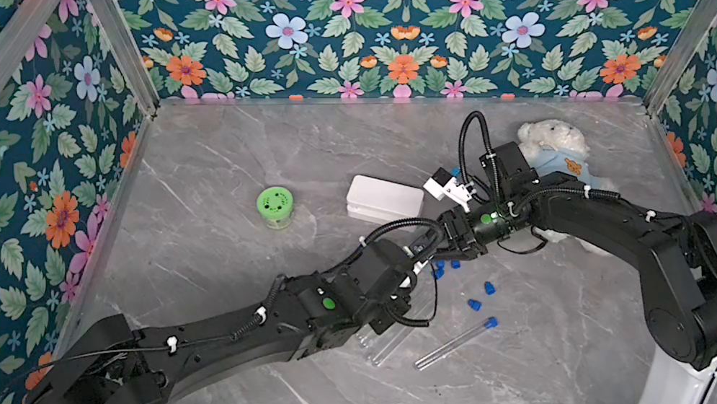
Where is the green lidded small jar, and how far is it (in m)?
(274, 204), 0.993 m
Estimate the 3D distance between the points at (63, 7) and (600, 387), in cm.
112.0
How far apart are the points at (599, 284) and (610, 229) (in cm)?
41.6
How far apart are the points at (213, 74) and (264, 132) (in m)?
0.191
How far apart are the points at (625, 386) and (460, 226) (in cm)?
37.8
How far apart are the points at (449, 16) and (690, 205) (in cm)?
64.2
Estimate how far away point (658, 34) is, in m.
1.136
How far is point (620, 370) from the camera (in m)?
0.859
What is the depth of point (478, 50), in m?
1.165
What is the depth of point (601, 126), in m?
1.187
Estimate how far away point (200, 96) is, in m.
1.261
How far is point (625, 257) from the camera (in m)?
0.564
